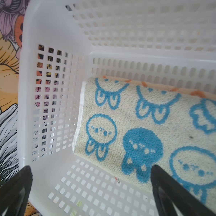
Q: Is the orange towel seen at column 198, row 92 higher or lower than the gripper's aim point in the wrist camera, and by what distance? A rough figure will do. Don't use digits.
A: Thirty-three millimetres up.
Q: Does the end effector have to travel left to line up with the blue towel seen at column 185, row 140? Return a boolean.
A: False
Q: State whether the orange towel seen at column 198, row 92 appears left or right of the gripper.
A: Right.
Q: depth of the blue towel seen at column 185, row 140
A rough figure will do. Don't use digits.
A: One hundred thirty-nine millimetres.
Q: Along the line the hand is pointing, how far ahead of the fingertips does the orange towel seen at column 198, row 92 lie? A rough figure will do. Don't use digits.
A: Seventy-seven millimetres.
